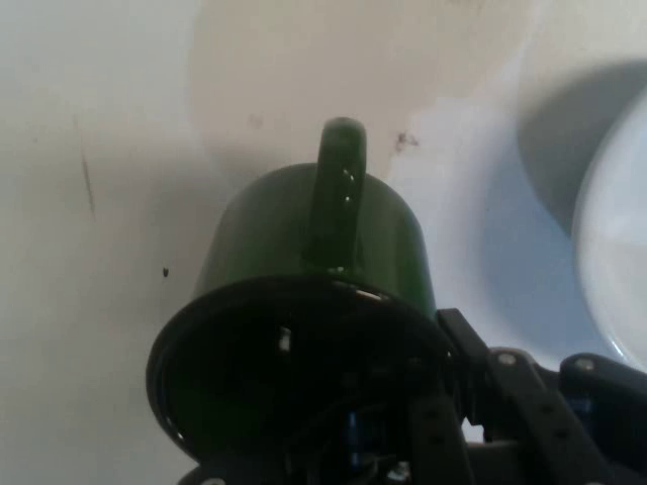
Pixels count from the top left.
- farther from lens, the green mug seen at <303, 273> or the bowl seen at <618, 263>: the bowl
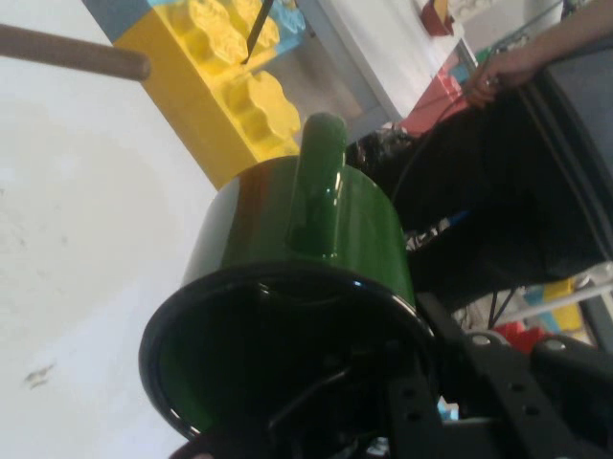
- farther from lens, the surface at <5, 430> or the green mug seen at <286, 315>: the surface at <5, 430>
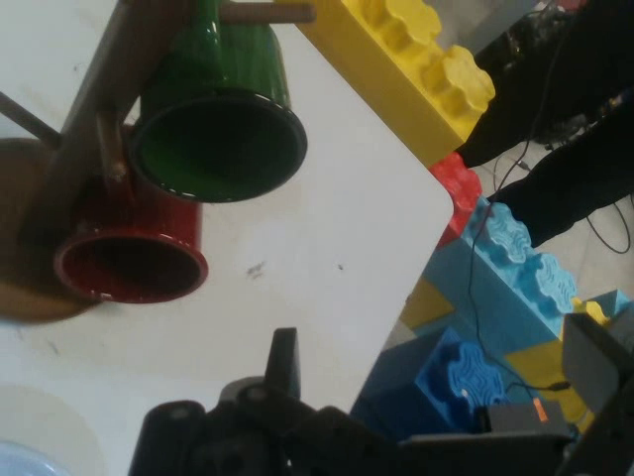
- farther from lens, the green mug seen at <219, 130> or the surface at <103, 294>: the surface at <103, 294>
